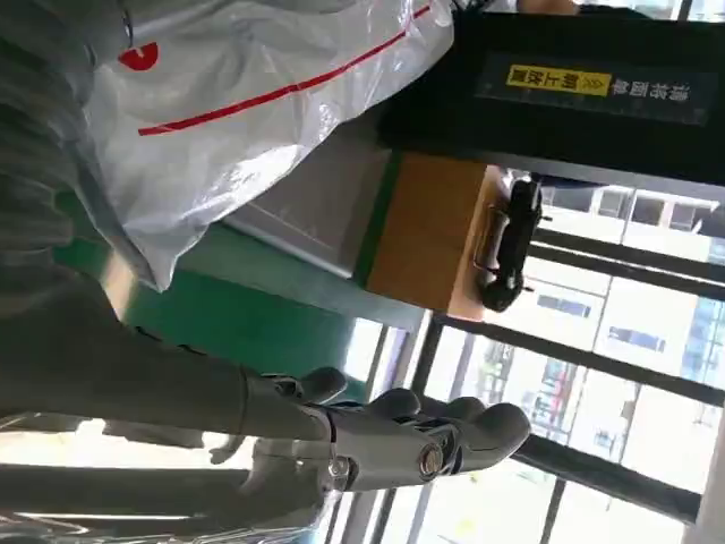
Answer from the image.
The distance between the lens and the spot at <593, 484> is 8.5 ft.
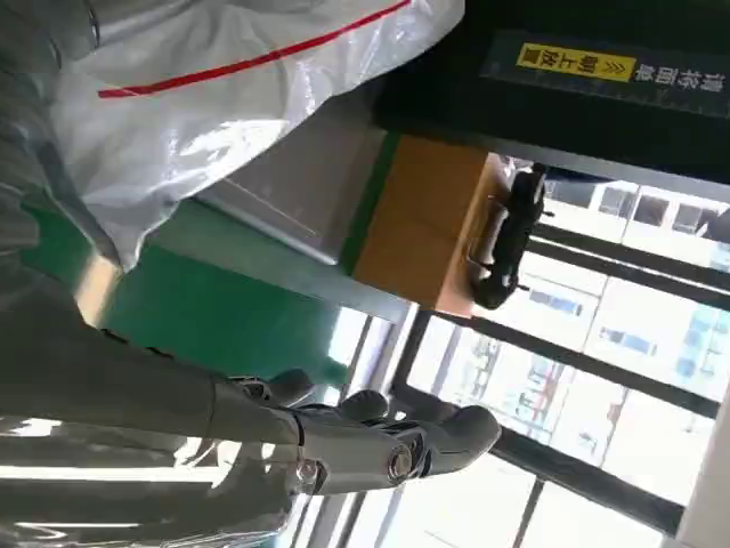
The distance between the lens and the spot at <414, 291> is 2.0 ft.
